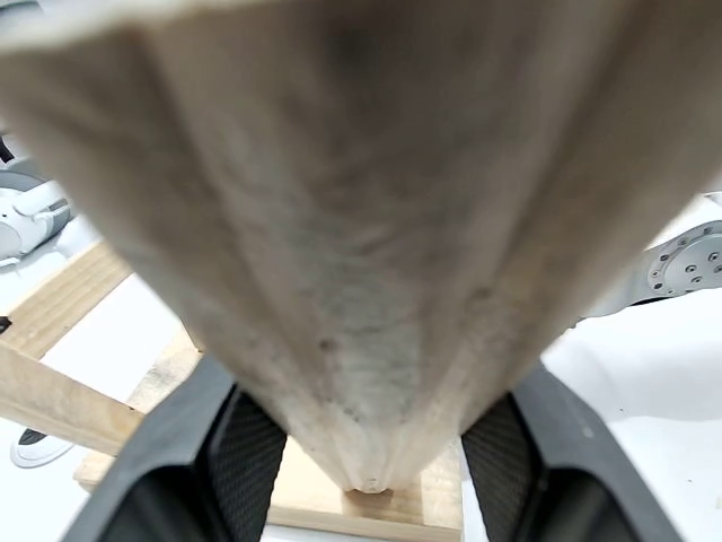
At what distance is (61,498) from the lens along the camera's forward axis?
20.3cm

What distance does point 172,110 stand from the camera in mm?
31

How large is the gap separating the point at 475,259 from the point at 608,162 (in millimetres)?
16

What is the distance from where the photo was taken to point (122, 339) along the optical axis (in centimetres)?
30.1

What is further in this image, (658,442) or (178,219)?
(658,442)

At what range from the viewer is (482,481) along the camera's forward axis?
72 millimetres

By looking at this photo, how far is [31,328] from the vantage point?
0.453ft

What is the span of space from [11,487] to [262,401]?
0.269 meters

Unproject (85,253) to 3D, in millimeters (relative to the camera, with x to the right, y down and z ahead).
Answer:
(-131, -19, 158)

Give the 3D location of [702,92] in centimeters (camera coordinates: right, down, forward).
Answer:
(3.1, -1.9, 3.1)

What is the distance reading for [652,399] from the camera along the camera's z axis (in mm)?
230

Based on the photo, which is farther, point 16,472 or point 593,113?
point 16,472

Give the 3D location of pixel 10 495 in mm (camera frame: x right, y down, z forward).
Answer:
(-223, 124, 205)

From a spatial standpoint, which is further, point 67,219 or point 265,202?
point 67,219

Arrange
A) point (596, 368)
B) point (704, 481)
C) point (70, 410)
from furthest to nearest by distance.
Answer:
point (596, 368) → point (704, 481) → point (70, 410)

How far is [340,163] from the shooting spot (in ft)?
0.108

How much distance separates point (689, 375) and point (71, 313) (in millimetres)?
373

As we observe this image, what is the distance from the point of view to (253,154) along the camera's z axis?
0.108 ft

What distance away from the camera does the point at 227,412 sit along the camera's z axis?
0.197 ft

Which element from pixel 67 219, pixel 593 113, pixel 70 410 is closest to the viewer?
pixel 593 113

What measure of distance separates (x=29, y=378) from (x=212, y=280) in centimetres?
15.2
